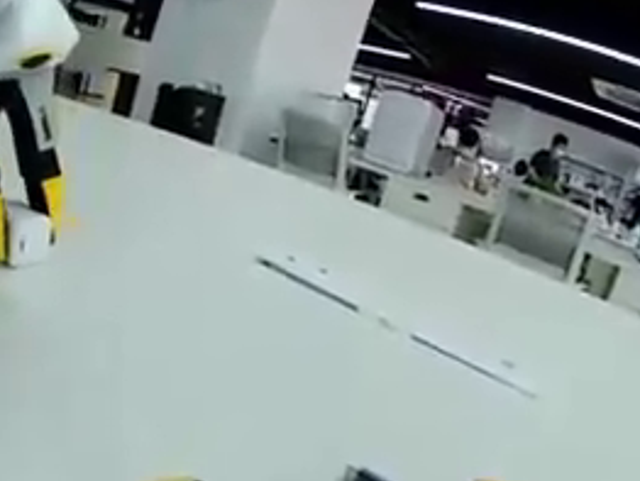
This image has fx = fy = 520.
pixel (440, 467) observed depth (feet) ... 0.8
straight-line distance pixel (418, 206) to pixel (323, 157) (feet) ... 2.0
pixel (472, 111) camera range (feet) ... 16.1
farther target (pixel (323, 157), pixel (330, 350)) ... pixel (323, 157)
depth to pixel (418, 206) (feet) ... 8.2
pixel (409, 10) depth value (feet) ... 16.0
